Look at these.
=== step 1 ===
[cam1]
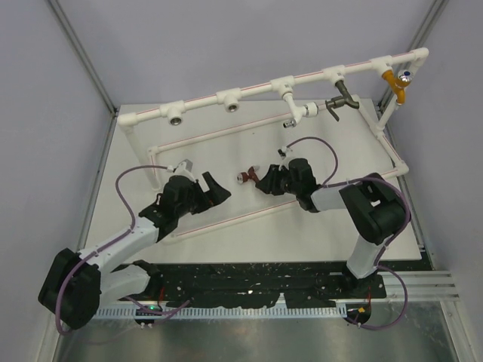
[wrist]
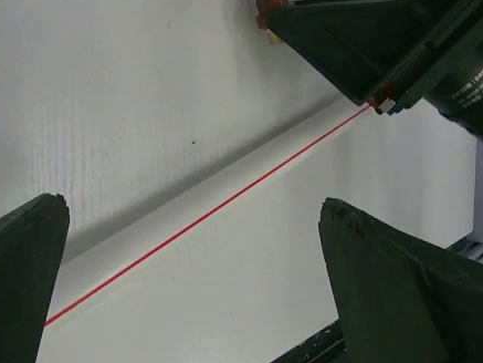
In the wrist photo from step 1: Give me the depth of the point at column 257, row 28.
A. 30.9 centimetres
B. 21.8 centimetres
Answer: A
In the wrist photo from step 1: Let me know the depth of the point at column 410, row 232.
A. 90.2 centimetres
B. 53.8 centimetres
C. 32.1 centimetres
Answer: B
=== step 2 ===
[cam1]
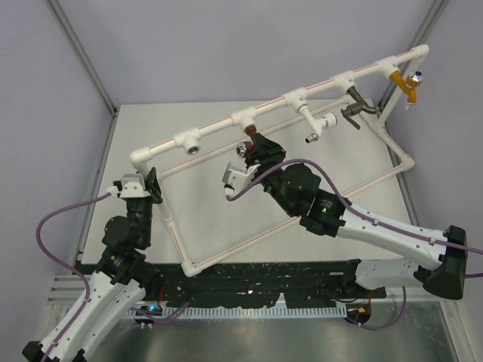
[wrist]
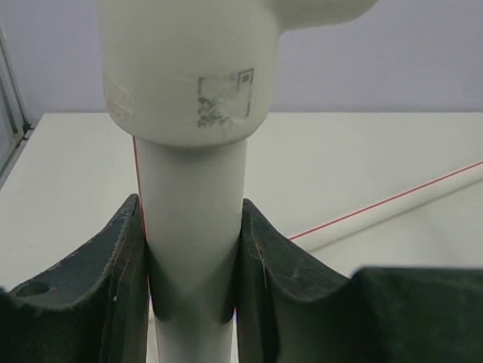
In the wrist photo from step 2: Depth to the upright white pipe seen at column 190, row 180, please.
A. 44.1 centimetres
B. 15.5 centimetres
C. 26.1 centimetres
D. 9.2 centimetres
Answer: D
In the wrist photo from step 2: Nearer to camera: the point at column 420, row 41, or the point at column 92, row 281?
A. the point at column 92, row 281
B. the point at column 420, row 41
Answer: A
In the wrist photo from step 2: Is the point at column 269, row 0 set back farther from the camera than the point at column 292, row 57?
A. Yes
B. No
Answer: B
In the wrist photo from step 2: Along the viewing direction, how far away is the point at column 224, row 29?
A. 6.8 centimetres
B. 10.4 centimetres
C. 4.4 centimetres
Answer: A
